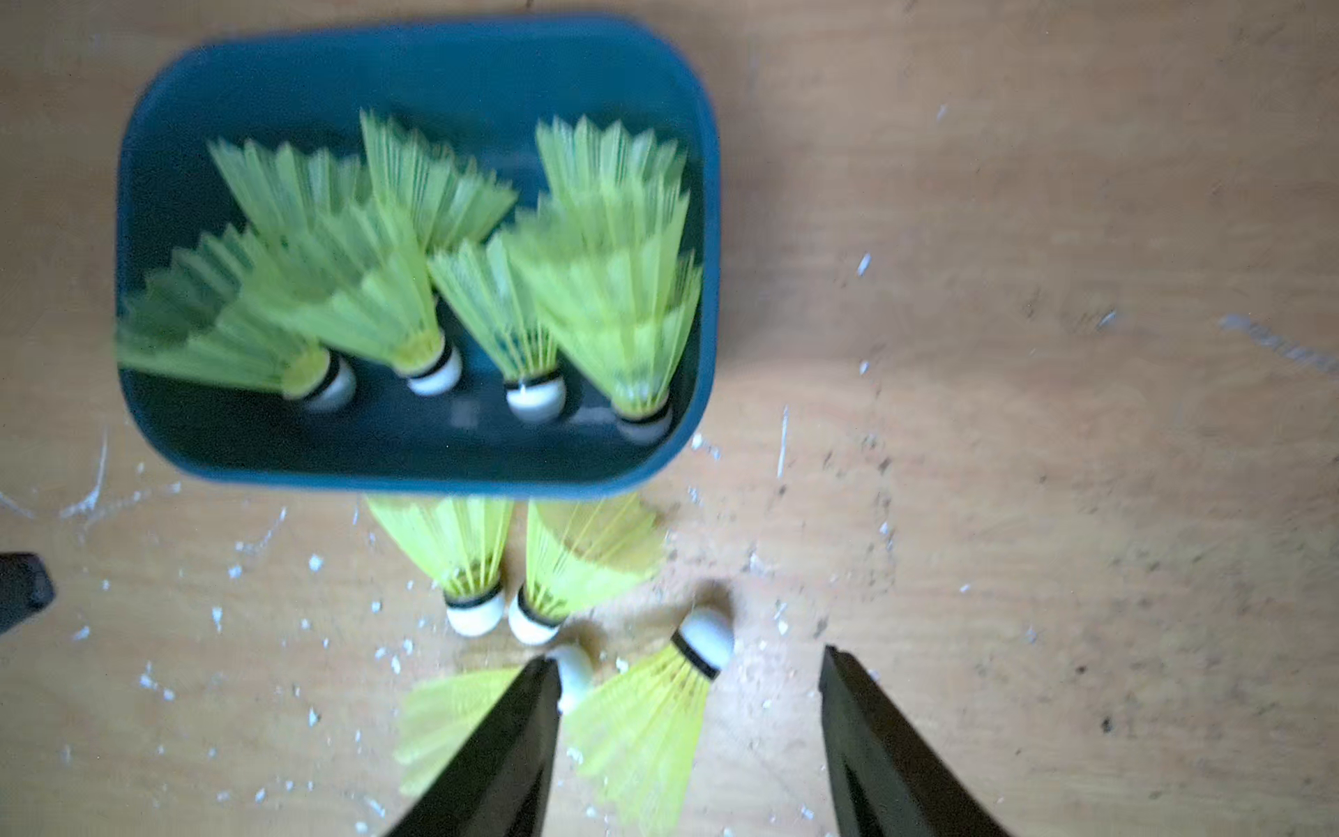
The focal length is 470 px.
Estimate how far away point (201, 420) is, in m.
0.20
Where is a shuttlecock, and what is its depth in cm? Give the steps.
Position in the image: (593, 545)
Edges: (526, 573), (662, 563)
Size in pixels = √((662 - 526)² + (573 - 563)²) = 136 px
Actual size ≈ 5.9 cm
Depth = focal length × actual size / size in pixels = 470 × 5.9 / 136 = 20.4 cm
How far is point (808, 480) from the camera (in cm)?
22.4
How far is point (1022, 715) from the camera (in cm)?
21.4
